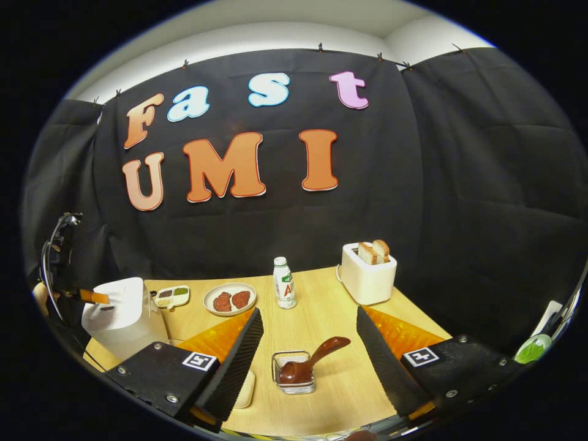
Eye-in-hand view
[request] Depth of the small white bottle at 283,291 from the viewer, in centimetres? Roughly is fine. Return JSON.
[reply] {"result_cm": 56}
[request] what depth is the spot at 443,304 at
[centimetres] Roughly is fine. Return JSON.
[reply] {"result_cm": 69}
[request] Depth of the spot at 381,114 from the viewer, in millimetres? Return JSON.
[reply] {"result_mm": 784}
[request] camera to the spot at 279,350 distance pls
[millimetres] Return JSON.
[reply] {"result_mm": 393}
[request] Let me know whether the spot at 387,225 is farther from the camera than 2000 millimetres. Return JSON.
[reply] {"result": false}
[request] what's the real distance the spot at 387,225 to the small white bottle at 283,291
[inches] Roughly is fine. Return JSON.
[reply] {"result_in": 25}
